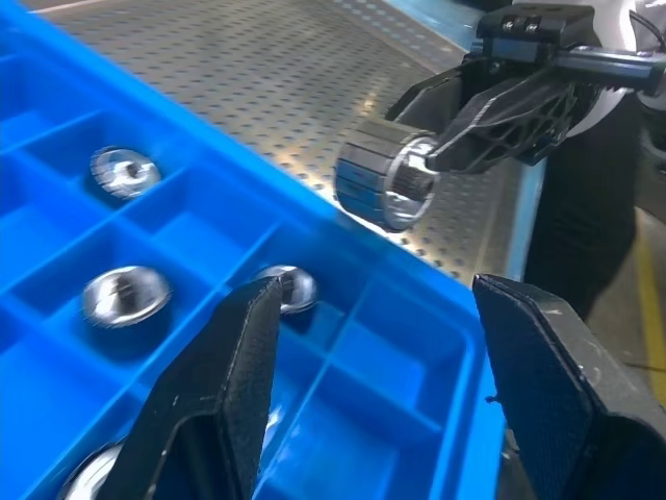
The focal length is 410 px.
Estimate the distance from the camera to the held roller at (385, 186). In meters, please. The camera is 0.140 m from the held roller at (385, 186).
Find the difference in distance from the camera, the spot at (491, 265) versus the spot at (53, 65). In meters, please. The spot at (491, 265) is 0.091 m farther back.
How far from the camera would you say the spot at (237, 336) is? In meters, please. Roughly 0.073 m from the viewpoint.
Tell me which of the spot at (237, 15) and the spot at (250, 406) is more distant from the lens. The spot at (237, 15) is the farther one.
From this vantage point, how far off is the spot at (352, 408)? In meters, please. 0.188 m.
What's the distance between the held roller at (385, 186) and the spot at (250, 406)? In meters, please. Approximately 0.090 m.
Does the spot at (92, 280) fall at a range of less than 0.36 m from the camera? (yes/no) yes
Next, the distance between the spot at (352, 408) and the spot at (237, 15). In meters, please. roughly 0.419 m
